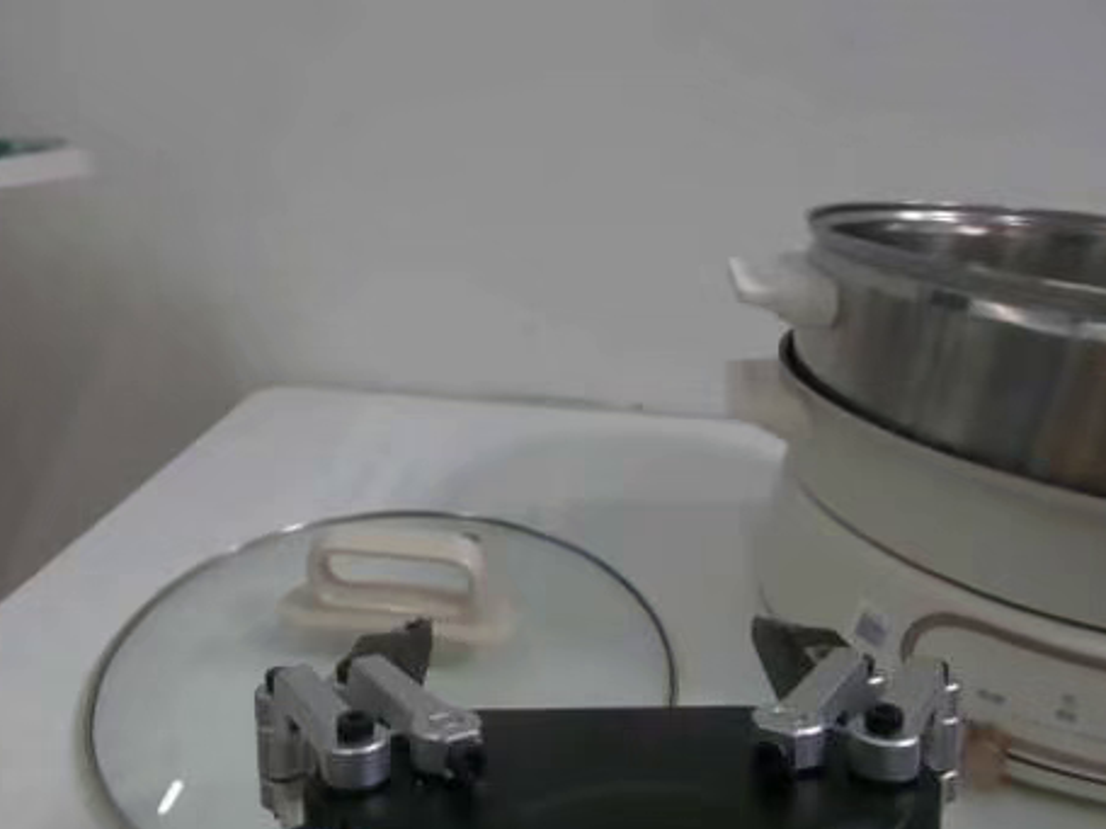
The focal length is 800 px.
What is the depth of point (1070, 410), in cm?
28.0
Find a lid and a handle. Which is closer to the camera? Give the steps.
Lid: pixel (580, 653), depth: about 42.2 cm
Handle: pixel (779, 284), depth: about 37.1 cm
Comparison: 37.1 < 42.2
Closer to the camera: handle
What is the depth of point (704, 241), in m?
0.688
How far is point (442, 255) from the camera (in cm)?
71.0
